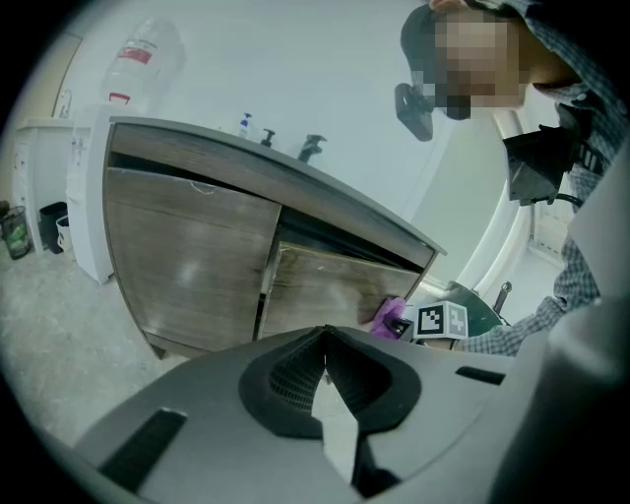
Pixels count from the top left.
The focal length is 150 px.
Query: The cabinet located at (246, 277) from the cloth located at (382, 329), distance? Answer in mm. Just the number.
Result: 356
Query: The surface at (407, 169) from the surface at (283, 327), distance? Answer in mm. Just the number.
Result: 905
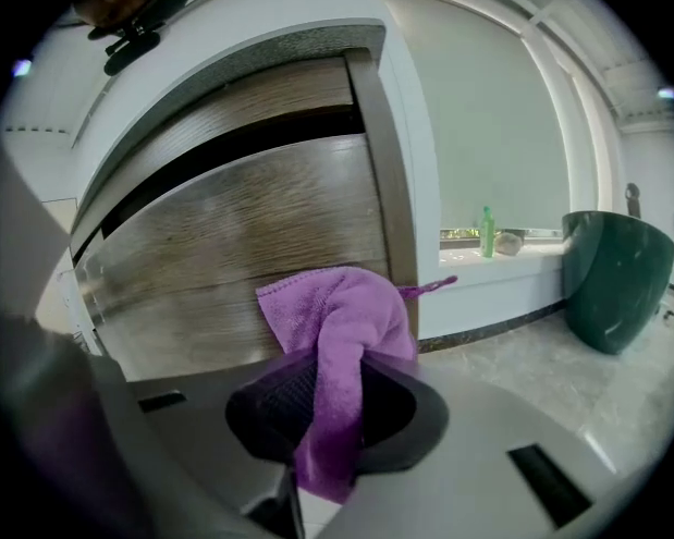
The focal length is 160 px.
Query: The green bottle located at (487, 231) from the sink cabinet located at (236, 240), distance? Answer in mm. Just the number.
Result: 912
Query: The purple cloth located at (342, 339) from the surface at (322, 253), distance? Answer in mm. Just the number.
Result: 52
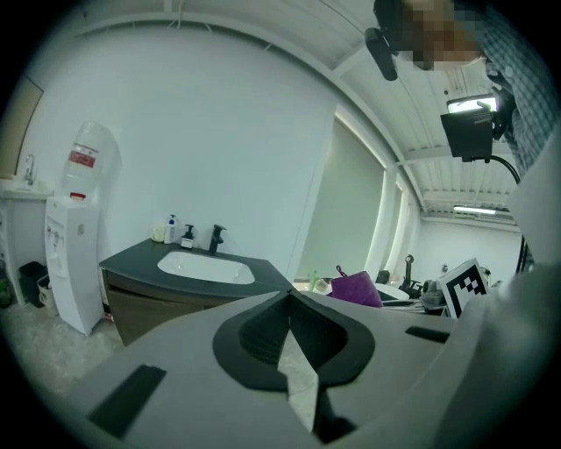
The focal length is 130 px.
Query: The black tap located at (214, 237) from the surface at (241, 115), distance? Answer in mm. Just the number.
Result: 887
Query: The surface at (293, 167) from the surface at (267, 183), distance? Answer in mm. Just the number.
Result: 262
